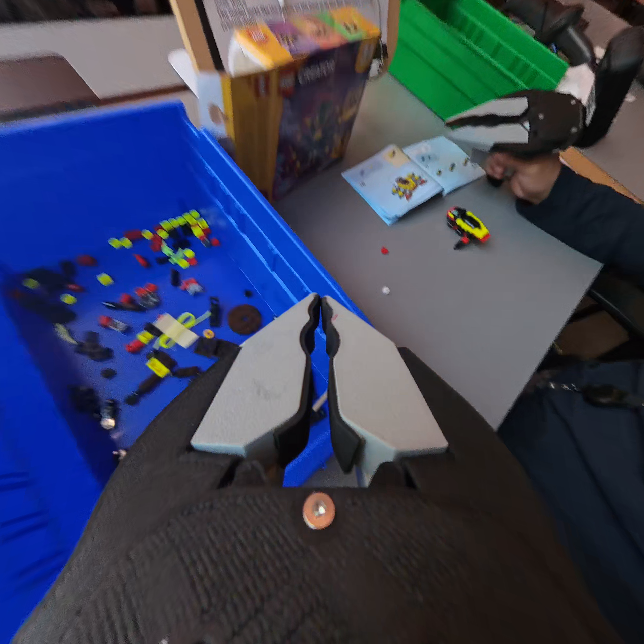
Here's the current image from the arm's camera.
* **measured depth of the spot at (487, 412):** 11.4 in.
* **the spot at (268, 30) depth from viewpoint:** 8.8 in.
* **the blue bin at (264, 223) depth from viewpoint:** 8.3 in.
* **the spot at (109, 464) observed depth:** 7.8 in.
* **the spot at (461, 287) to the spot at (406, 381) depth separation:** 10.7 in.
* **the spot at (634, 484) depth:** 9.7 in.
